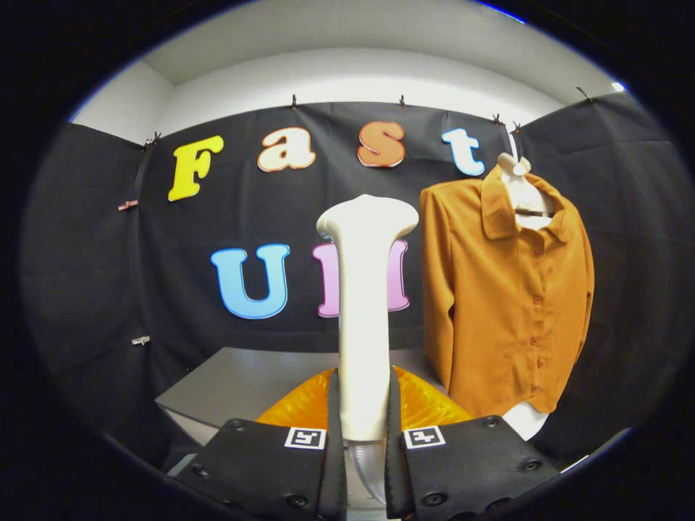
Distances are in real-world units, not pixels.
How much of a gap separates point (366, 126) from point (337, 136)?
0.145m

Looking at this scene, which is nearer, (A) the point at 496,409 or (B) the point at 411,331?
(A) the point at 496,409

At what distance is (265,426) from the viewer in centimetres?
6.3

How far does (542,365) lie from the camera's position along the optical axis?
0.326 meters

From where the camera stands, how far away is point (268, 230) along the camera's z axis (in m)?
0.877

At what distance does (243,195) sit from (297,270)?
0.415m

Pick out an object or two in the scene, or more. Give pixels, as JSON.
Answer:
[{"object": "booth wall", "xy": [100, 289]}]

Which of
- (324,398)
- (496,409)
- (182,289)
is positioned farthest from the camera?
(182,289)

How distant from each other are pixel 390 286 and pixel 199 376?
0.737 meters

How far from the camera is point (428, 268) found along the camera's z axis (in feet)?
1.293

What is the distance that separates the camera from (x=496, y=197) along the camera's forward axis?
35.8 centimetres

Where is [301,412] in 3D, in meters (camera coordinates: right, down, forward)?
(-0.022, 0.076, 0.082)

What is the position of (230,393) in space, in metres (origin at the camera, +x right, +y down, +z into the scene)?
(-0.241, 0.297, 0.358)

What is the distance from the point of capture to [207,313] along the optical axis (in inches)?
34.12

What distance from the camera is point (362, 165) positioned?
902 mm

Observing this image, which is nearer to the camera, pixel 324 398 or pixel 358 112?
pixel 324 398

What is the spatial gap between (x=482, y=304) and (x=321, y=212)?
0.698m

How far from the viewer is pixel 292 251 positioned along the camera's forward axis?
890 millimetres
